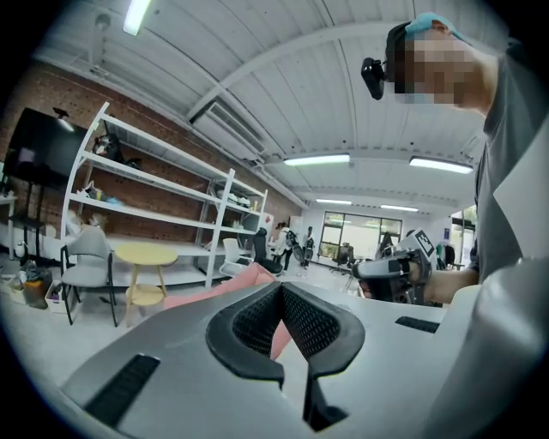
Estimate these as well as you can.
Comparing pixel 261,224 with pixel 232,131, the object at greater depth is pixel 261,224.
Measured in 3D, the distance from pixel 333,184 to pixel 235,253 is 344 cm.
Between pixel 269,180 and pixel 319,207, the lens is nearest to pixel 269,180.
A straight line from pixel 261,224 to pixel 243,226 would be 41 cm long.
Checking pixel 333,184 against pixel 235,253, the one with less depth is pixel 235,253.
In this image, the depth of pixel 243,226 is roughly 285 cm.
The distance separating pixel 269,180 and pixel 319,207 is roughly 327 cm.
